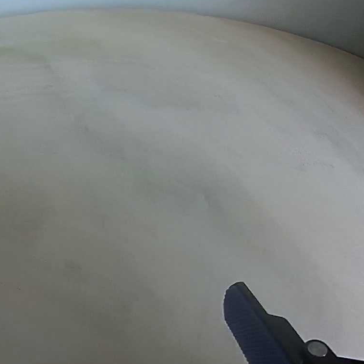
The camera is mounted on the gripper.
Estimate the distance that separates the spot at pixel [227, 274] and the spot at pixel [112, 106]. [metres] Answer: 0.19
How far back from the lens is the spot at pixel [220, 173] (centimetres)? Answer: 27
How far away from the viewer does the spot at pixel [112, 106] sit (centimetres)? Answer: 29
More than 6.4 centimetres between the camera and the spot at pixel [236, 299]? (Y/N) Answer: Y
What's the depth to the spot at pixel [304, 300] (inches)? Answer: 8
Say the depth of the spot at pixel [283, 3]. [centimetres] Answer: 51
